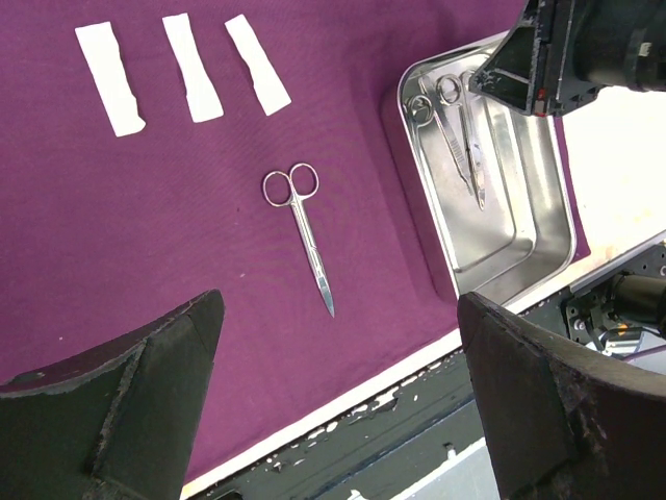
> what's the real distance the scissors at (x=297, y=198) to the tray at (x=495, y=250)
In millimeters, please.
Close to 231 millimetres.
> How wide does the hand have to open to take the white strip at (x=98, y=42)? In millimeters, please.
I'd estimate 20 millimetres.
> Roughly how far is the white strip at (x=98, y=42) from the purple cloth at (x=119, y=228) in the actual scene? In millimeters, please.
That's roughly 127 millimetres.
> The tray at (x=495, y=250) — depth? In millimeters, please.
Close to 439 millimetres.
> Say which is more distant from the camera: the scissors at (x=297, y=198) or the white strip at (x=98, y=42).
The scissors is further.
